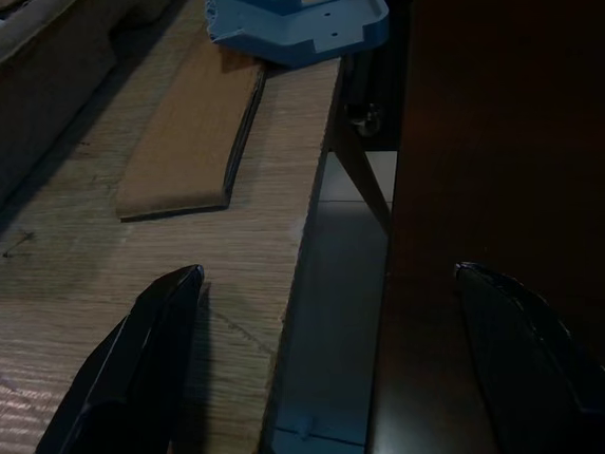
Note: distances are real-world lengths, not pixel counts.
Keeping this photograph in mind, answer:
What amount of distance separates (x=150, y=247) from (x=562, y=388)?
115 mm

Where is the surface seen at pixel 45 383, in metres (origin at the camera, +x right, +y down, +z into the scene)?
(-0.068, 0.041, 0.110)

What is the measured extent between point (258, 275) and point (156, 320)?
0.043 m

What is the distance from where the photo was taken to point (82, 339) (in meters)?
0.116

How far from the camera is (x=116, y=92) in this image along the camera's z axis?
0.207 metres

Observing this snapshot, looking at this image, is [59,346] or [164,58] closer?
[59,346]

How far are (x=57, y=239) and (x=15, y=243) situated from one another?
17mm

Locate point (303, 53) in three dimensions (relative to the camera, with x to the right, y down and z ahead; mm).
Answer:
(0, -77, 182)

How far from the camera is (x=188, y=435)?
3.65 inches

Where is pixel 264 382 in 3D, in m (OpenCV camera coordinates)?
(-0.009, 0.037, 0.101)

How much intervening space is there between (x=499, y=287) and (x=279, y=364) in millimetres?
55

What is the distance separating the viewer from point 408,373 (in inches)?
4.14

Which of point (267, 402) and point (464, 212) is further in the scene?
point (464, 212)

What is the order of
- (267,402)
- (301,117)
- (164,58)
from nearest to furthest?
(267,402)
(301,117)
(164,58)

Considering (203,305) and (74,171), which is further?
(74,171)

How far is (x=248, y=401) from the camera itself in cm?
9.8

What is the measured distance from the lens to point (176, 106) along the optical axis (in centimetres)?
17.4

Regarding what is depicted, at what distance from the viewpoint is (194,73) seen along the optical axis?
0.189 m

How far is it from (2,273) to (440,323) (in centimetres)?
14.0

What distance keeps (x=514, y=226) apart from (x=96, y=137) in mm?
171

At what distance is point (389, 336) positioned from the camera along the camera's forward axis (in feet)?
0.363

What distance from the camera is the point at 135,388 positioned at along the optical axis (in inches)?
2.73

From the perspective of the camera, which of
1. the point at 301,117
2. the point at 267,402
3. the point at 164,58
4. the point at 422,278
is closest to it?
the point at 267,402
